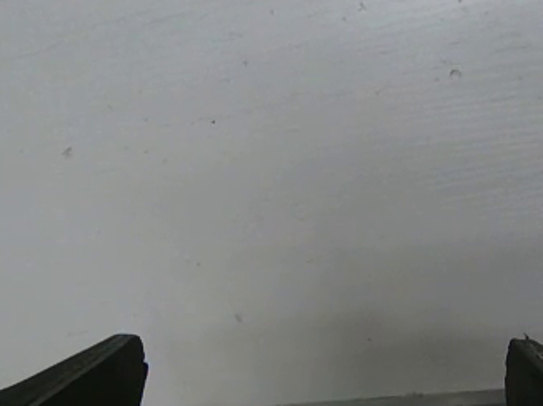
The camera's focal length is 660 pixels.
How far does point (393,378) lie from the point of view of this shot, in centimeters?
~27.9 centimeters
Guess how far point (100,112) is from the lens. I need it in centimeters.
~29.2 centimeters
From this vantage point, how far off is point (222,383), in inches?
~12.1 inches
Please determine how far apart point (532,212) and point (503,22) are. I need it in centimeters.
~7.0 centimeters
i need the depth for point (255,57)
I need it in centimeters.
~26.4 centimeters
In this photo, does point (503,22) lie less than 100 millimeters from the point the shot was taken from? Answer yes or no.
No
